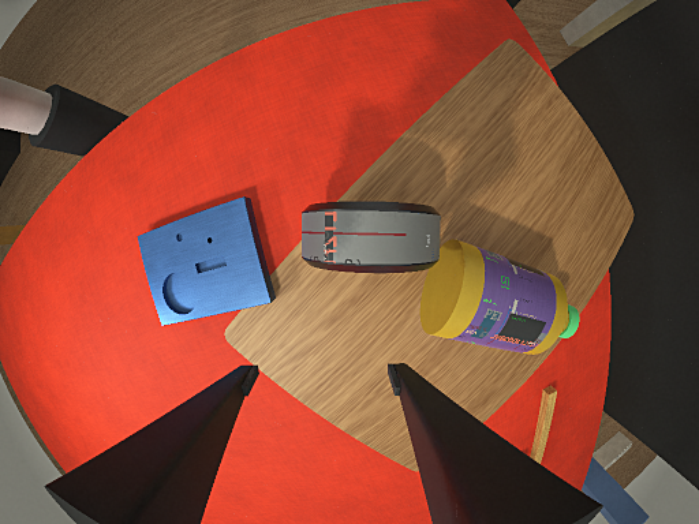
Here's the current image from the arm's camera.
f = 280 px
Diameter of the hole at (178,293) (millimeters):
36
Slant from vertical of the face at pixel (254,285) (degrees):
90
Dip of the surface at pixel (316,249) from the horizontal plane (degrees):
48
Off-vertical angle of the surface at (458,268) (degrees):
1
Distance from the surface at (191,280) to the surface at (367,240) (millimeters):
156
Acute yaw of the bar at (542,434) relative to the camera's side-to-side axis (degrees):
78
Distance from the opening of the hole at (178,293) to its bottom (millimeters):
6
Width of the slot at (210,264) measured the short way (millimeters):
8
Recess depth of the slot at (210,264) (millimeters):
5
